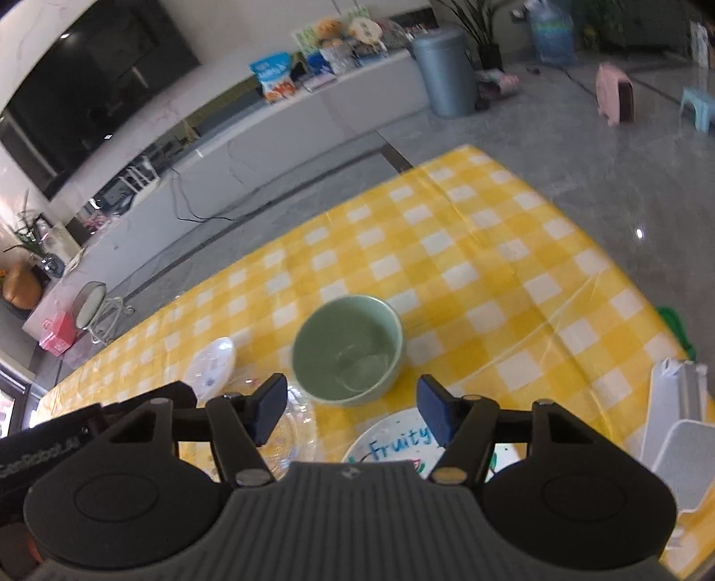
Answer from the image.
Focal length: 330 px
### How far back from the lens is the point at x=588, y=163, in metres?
roughly 0.865 m

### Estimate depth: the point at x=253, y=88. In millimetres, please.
roughly 1404 mm

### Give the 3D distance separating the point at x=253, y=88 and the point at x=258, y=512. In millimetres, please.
roughly 1823 mm

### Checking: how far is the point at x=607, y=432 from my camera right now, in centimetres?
roughly 18.7 cm

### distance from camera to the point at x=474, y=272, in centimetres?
roughly 32.2 cm

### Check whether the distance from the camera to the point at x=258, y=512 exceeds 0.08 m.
no

